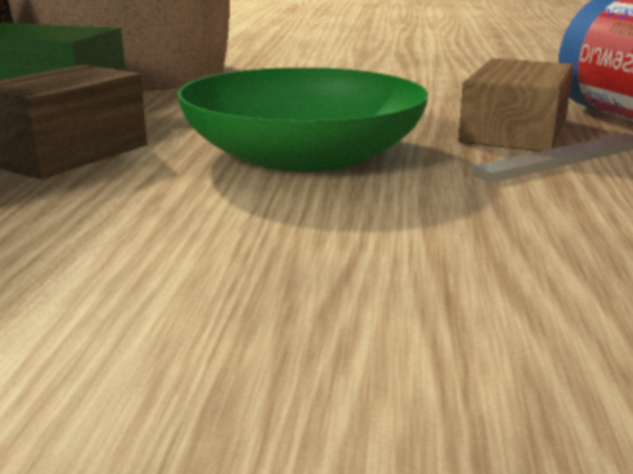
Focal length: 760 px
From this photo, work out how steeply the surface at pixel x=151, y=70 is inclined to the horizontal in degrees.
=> approx. 79°
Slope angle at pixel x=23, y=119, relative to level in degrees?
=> approx. 89°
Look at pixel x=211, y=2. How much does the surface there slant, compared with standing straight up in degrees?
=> approx. 2°
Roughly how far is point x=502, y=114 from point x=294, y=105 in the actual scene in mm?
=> approx. 98 mm
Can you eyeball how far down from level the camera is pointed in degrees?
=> approx. 23°
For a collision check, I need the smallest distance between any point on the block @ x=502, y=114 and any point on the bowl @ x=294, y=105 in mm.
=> approx. 19 mm
